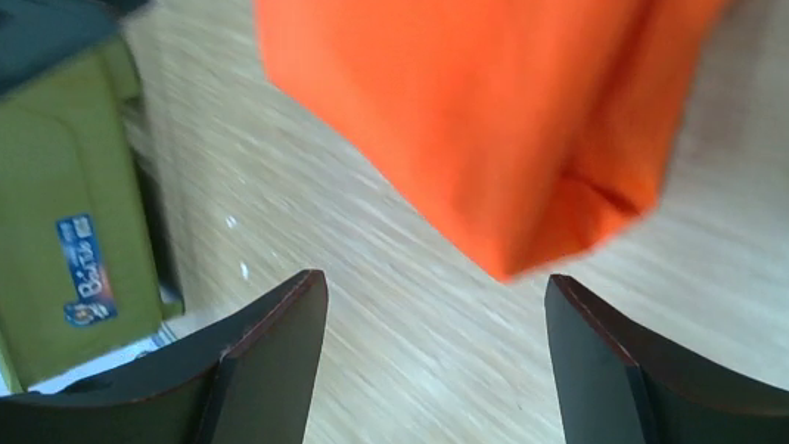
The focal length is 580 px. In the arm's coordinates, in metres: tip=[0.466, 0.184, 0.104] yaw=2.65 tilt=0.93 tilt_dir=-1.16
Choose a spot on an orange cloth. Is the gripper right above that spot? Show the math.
Orange cloth: at (494, 22)
Where the gripper would land: (493, 258)
Gap right in the picture ≈ -0.018 m
Gap up in the picture ≈ 0.064 m
Picture right, in the arm's axes = (cos(yaw), sin(yaw)) = (cos(2.65), sin(2.65)) = (-0.882, 0.472)
Picture up, in the arm's axes = (-sin(yaw), cos(yaw)) = (-0.472, -0.882)
Move = gap right × picture right + gap up × picture up = -0.018 × (-0.882, 0.472) + 0.064 × (-0.472, -0.882) = (-0.014, -0.065) m
New position = tip + move = (0.466, 0.184) + (-0.014, -0.065) = (0.452, 0.119) m
Distance to move = √((-0.014)² + (-0.065)²) = 0.066 m
Lined up (within 0.02 m)? 0.066 ≥ 0.02, so no
